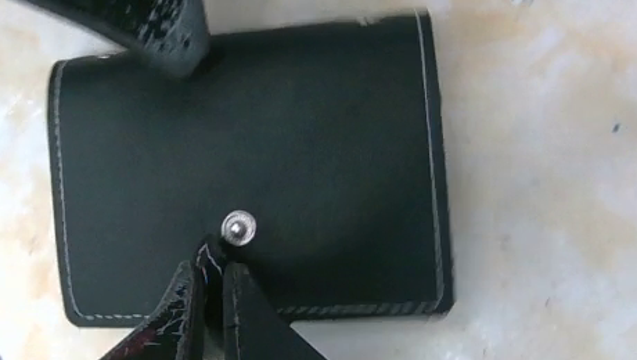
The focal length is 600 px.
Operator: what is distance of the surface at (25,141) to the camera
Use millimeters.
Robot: About 178 millimeters.
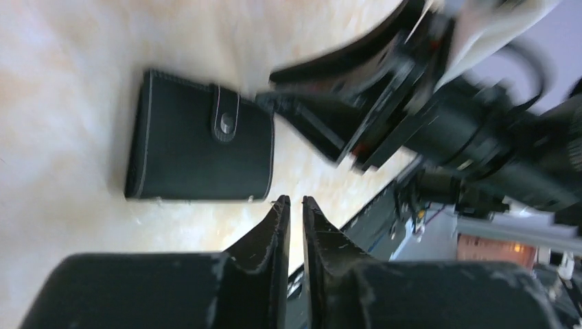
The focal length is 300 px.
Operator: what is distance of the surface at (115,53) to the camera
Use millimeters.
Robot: About 165 millimeters.
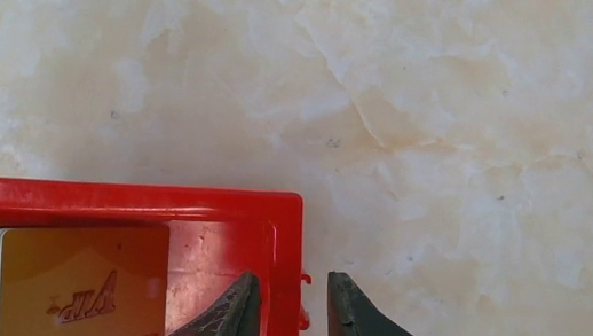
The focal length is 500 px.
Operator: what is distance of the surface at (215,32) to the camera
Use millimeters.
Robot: About 236 millimeters.
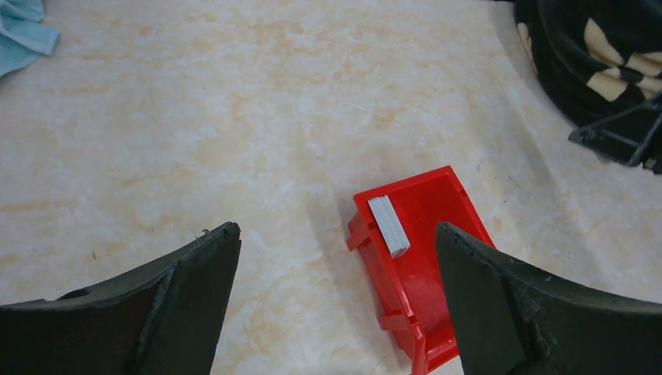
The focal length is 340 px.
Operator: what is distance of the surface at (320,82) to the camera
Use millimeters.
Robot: About 471 millimeters.
